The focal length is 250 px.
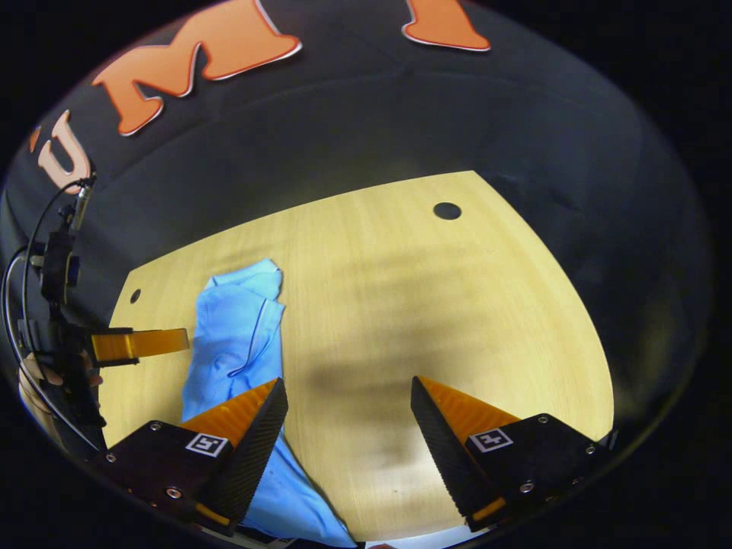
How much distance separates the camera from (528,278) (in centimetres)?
32.2

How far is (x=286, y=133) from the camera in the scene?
341mm

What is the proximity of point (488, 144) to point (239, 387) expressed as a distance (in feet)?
2.251

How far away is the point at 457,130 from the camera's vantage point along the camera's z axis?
0.385 meters

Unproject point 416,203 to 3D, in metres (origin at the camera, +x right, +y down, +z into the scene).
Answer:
(0.108, -0.168, 0.482)

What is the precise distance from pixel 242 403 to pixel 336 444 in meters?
0.196

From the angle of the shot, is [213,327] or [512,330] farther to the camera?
[213,327]

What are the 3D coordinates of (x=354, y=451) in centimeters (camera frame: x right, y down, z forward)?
(-0.6, 23.0, 21.2)

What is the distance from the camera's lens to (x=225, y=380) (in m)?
0.268

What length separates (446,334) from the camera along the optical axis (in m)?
0.297

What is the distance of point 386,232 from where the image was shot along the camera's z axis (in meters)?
0.441

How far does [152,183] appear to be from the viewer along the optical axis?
0.328m

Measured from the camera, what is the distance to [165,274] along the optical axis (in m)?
0.509

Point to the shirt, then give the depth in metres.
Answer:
(238, 343), 0.314 metres

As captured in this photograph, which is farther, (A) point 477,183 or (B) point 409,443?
(A) point 477,183

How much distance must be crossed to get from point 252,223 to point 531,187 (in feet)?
2.331

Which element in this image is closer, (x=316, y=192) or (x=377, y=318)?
(x=377, y=318)

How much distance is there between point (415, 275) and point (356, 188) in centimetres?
28.4
